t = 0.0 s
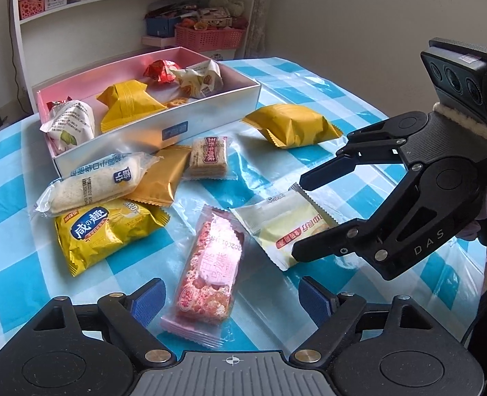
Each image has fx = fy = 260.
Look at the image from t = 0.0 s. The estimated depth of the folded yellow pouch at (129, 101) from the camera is 9in.
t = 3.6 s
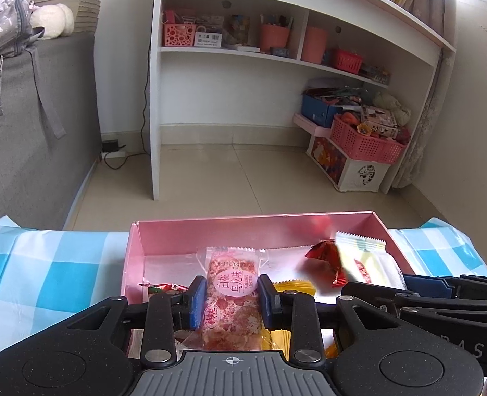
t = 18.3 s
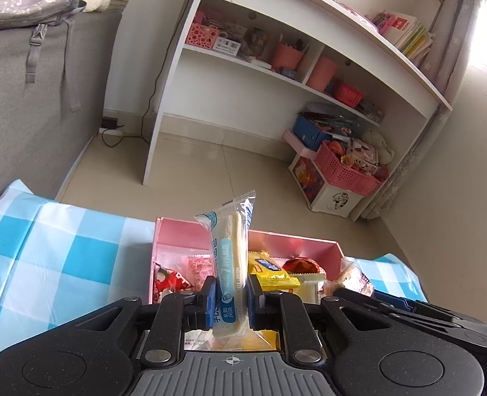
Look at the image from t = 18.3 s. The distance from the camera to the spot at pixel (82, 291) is 8in.
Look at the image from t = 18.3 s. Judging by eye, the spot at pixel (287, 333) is 3in from the camera.
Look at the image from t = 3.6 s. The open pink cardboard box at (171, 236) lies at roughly 9in from the camera.
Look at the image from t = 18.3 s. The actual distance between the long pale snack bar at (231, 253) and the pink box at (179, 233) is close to 6in.
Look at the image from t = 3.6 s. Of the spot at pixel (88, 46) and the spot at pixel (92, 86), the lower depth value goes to the spot at pixel (88, 46).
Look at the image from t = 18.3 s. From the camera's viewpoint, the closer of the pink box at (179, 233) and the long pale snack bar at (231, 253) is the long pale snack bar.
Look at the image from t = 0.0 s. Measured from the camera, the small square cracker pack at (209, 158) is 9in away.
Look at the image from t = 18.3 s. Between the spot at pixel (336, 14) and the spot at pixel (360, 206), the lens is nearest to the spot at pixel (336, 14).
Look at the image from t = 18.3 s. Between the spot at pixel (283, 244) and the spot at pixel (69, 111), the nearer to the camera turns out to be the spot at pixel (283, 244).
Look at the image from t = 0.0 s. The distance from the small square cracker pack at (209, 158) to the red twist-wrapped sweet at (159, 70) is 8in.
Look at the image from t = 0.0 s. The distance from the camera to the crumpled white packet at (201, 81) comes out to 12in.
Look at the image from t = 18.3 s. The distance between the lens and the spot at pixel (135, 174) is 33in.
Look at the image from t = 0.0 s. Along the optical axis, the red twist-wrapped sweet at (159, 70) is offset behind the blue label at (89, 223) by 7in.
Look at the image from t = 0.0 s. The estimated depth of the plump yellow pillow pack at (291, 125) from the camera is 10in.
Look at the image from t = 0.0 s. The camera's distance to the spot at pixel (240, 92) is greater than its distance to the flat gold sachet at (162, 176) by 3in.
